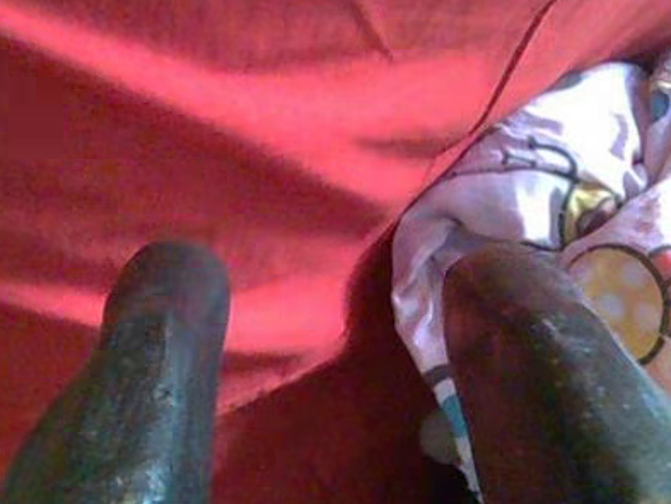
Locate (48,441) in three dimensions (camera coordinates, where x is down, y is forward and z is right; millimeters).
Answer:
(17, 60, -26)

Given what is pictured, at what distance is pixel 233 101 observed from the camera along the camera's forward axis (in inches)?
6.73

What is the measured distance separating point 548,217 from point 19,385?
0.971 ft

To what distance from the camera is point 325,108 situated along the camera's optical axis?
0.201 metres

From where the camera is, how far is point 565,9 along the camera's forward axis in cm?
27.6

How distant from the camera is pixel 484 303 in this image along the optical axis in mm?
91

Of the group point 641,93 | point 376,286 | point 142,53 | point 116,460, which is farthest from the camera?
point 641,93

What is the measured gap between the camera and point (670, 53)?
1.698ft

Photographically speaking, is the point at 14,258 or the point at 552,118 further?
the point at 552,118

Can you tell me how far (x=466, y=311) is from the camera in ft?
0.320

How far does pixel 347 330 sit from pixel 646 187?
0.664 feet

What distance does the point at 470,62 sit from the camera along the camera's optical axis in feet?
0.821

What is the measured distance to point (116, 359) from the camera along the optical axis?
0.220 ft

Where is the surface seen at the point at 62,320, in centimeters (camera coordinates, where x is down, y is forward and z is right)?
(2.1, 20.3, -8.4)

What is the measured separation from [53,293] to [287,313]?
0.143m

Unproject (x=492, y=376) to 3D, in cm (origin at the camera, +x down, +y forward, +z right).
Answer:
(1.5, 8.6, 1.9)

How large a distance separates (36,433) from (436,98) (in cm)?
21.6

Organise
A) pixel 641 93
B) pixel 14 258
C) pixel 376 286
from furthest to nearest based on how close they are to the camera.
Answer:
pixel 641 93, pixel 376 286, pixel 14 258

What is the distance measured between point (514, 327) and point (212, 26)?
0.103 m

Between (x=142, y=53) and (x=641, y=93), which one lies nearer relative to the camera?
(x=142, y=53)

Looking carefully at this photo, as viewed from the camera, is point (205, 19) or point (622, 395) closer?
point (622, 395)

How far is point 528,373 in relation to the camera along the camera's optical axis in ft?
0.243

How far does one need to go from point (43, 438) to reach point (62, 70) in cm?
9.7
